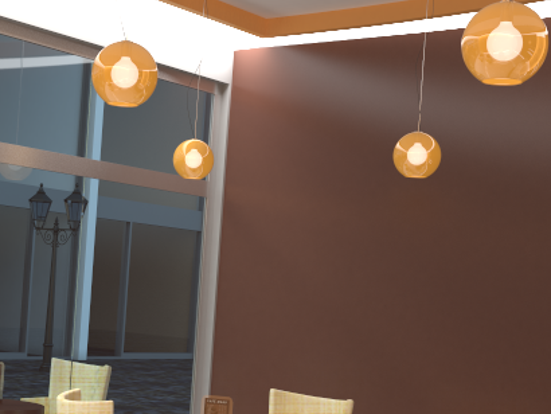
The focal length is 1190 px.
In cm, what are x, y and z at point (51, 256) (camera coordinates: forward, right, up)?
(880, -167, -36)

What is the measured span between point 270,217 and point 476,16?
5.90 m

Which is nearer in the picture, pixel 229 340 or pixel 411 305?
pixel 411 305

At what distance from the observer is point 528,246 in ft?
28.5

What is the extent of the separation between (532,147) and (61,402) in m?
3.91

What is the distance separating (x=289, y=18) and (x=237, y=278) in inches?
87.7

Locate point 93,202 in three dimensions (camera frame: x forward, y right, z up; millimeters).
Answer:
(9181, -1411, 37)

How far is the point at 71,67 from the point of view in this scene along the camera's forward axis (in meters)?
8.97

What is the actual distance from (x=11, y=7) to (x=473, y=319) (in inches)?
159

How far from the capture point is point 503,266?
8814 mm

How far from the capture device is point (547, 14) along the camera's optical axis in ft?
29.6

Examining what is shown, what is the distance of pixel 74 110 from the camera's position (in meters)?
9.00

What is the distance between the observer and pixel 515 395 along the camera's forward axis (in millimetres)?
8627

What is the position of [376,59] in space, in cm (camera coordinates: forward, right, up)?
(969, 80, 116)

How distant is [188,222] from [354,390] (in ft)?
6.63

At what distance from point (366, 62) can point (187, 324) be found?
2645 millimetres

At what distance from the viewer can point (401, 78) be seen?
9532mm

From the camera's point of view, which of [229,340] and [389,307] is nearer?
[389,307]

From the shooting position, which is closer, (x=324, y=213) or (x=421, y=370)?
(x=421, y=370)

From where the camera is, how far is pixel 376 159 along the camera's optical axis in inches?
378

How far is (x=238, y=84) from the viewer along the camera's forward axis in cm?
1046
